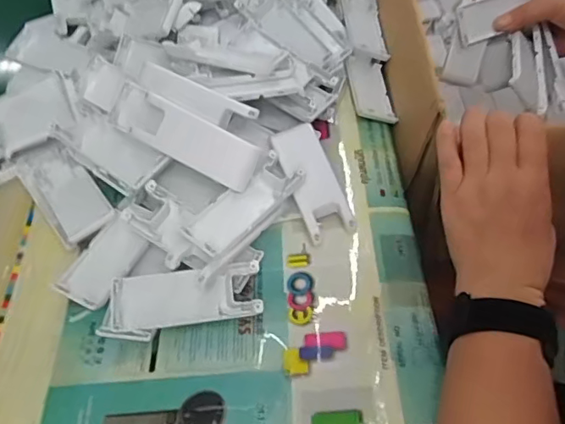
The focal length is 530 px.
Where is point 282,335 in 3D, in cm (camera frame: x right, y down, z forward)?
(0.1, 8.8, 38.6)

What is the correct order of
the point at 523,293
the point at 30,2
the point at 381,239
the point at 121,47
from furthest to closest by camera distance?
the point at 30,2
the point at 121,47
the point at 381,239
the point at 523,293

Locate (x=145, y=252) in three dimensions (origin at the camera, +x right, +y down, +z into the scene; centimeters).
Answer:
(-10.4, 3.1, 41.4)

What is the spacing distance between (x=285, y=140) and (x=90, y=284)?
0.612 feet

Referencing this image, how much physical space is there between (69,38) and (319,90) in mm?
264

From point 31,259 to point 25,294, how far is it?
31 mm

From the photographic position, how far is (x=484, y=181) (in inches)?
14.10

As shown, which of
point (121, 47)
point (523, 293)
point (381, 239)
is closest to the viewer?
point (523, 293)

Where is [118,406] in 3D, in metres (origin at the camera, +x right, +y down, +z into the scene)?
(-0.108, 0.129, 0.367)

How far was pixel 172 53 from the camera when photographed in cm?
46.1

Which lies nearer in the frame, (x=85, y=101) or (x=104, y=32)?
(x=85, y=101)

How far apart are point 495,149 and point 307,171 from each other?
0.488ft

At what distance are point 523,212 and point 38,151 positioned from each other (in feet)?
1.32

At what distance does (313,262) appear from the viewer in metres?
0.42

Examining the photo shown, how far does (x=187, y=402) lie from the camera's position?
0.36m

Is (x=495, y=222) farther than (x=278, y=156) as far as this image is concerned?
No

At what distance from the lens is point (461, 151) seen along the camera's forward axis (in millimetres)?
377

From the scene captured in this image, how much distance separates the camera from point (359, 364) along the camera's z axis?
0.37 meters

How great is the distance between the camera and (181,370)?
0.38 meters

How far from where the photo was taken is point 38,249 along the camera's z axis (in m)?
0.44

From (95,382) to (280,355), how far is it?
0.417 feet

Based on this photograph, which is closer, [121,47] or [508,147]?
[508,147]

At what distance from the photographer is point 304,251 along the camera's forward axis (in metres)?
0.42
